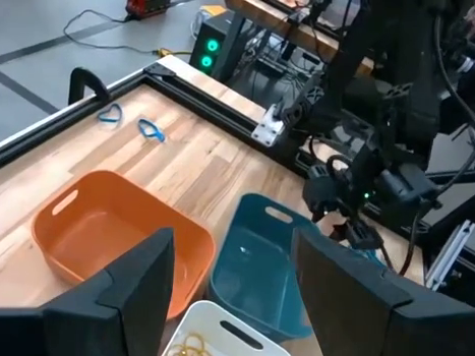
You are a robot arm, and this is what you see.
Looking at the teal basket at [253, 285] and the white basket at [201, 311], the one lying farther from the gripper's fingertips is the teal basket.
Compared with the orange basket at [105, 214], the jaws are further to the right in the image.
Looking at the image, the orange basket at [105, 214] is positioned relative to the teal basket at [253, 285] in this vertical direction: up.
